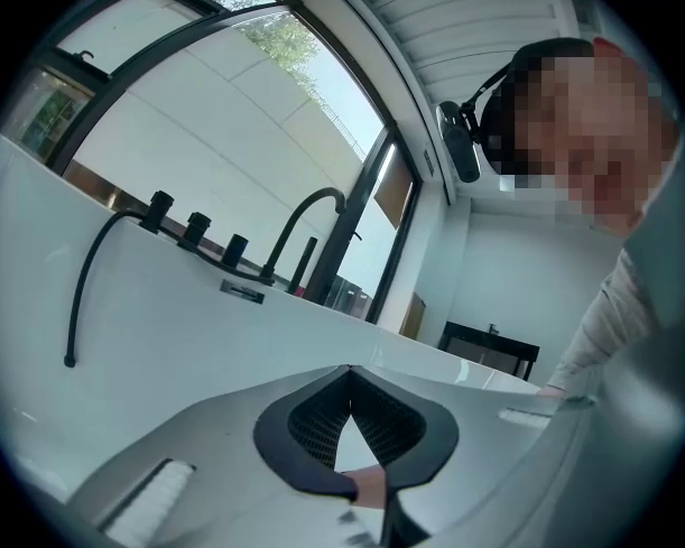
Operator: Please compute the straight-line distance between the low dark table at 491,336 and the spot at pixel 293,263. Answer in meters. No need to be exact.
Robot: About 2.1 m.
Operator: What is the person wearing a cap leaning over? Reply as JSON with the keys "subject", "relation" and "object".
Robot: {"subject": "person", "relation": "leaning over", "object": "white tub"}
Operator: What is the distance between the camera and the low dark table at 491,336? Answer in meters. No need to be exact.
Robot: About 1.4 m.
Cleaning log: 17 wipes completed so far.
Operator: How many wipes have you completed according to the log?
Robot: I have completed 17 wipes so far.
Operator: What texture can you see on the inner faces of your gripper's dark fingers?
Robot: A ridged, grid-like texture
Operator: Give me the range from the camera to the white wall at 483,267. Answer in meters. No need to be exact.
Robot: About 1.8 m.
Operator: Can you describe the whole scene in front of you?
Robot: I'm looking from inside or just over a glossy white tub with black fittings along its rim, and my dark gripper fingers are in the foreground. A person in a cap leans in from the right, with their face blurred out. Behind the tub are large dark-framed windows, pale walls and a dark piece of furniture in the background.
